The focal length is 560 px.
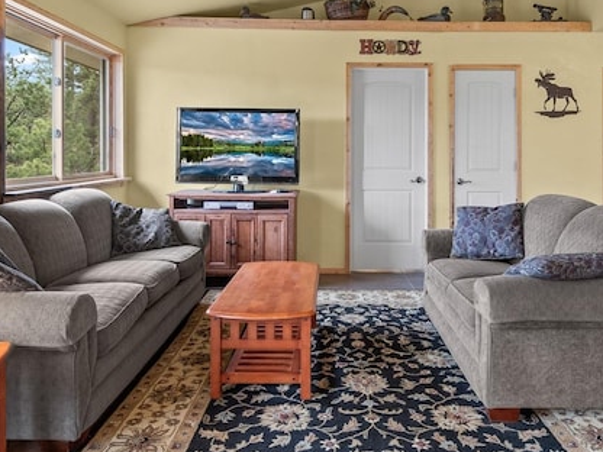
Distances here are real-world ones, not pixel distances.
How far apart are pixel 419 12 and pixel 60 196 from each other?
4043 mm

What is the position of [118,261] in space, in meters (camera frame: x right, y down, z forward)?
(-1.19, 0.23, 3.77)

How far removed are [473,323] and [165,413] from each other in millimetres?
1465

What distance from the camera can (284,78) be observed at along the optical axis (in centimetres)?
570

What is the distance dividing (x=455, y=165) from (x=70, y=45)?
3695 millimetres

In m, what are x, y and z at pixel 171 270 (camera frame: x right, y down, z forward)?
(-0.80, 0.27, 3.58)

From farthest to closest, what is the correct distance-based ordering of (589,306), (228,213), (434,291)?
(228,213), (434,291), (589,306)

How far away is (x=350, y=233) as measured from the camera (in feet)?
19.1

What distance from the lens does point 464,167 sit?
18.6 ft

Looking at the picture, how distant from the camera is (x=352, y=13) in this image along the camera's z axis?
18.4 ft

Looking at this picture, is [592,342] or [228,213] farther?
[228,213]

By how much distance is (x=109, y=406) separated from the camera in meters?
2.59

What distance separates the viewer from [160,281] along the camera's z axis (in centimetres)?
332

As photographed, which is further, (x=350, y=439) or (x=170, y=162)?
(x=170, y=162)

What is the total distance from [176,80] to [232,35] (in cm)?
73

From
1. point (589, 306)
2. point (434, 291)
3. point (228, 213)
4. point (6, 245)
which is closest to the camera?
point (589, 306)

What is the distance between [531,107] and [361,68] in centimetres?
178

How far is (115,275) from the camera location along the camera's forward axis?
3.30m

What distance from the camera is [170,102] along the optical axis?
5.77m

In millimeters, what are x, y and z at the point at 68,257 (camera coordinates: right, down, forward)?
(-1392, 185, 3509)

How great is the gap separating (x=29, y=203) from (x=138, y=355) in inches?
49.4

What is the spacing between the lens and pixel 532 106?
5.59 m

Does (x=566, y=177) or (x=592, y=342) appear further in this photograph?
(x=566, y=177)
